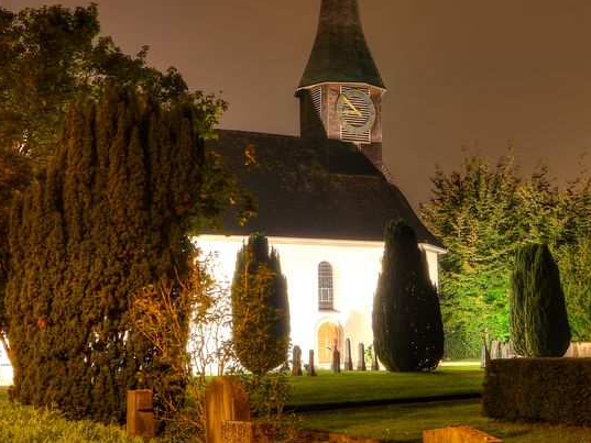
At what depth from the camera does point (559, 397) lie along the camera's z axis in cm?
1668

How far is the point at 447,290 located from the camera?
5099cm

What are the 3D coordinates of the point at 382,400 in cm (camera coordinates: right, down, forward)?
(207, 423, 2217)

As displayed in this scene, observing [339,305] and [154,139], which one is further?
[339,305]

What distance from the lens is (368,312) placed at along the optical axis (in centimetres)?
4848

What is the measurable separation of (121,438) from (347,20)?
53.9m

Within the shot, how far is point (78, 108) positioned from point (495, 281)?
38311mm

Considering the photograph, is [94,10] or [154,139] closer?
[154,139]

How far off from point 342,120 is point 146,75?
36.2m

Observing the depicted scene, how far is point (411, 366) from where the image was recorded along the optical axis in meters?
35.7

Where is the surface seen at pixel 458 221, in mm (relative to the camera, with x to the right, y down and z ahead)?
(9003, 10, 50970)

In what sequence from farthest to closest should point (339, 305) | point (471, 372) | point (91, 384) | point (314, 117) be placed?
point (314, 117), point (339, 305), point (471, 372), point (91, 384)

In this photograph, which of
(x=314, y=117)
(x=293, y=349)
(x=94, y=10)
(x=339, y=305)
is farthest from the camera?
(x=314, y=117)

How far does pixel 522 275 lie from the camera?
3275cm

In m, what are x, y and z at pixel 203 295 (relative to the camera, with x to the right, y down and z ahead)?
(-1.16, 0.93, 12.02)

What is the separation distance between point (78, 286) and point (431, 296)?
26283 mm

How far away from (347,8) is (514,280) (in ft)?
97.5

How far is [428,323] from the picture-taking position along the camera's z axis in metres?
36.1

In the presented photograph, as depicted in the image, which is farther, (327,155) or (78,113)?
(327,155)

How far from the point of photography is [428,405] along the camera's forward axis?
860 inches

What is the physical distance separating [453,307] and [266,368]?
36726 mm

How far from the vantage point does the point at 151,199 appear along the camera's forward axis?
12.5 m

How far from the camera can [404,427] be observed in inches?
663
